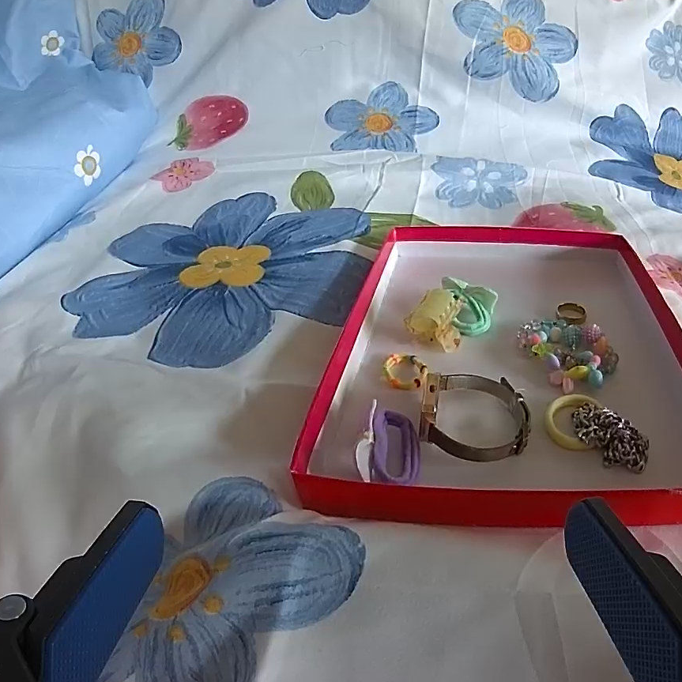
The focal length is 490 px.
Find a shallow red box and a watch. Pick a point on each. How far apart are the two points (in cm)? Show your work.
Shallow red box: pixel (666, 369), depth: about 26.4 cm
Watch: pixel (434, 383), depth: about 26.7 cm
Offset in the image plane: about 15.1 cm
Depth offset = 26.7 - 26.4 = 0.3 cm
Straight-line distance = sqrt(offset in the image plane^2 + depth offset^2) = sqrt(15.1^2 + 0.3^2) = 15.1 cm
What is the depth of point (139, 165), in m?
0.59
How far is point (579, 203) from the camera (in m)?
0.49
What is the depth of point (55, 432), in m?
0.25
